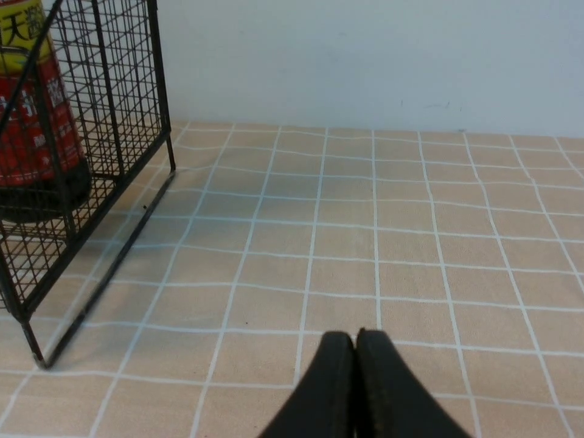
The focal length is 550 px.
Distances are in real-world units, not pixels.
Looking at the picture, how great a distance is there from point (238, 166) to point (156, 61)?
118mm

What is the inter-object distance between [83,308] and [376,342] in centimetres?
31.4

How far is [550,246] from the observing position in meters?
0.440

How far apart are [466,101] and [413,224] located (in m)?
0.203

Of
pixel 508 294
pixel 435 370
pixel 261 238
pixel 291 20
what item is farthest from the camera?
pixel 291 20

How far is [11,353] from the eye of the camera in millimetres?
346

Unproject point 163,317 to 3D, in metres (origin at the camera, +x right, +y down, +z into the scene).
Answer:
(-0.084, 0.065, 0.372)

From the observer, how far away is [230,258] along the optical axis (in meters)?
0.425

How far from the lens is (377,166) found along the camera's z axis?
546 mm

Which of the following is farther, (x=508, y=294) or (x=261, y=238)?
(x=261, y=238)

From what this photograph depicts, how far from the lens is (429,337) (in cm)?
35.4

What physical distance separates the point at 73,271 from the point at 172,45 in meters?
0.275

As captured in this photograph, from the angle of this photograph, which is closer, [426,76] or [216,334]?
[216,334]

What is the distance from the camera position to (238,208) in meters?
0.482

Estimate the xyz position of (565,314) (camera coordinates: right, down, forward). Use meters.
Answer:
(0.191, 0.067, 0.373)

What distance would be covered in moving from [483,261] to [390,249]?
73mm

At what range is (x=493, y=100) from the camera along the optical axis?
58.6 centimetres

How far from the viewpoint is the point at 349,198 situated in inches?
19.59

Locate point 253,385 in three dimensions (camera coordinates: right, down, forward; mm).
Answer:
(-22, 98, 325)

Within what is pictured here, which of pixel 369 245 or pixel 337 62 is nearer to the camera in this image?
pixel 369 245

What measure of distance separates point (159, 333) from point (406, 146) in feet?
1.106

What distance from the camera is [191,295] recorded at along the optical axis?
39.0cm

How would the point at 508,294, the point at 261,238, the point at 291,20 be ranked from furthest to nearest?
the point at 291,20 > the point at 261,238 > the point at 508,294
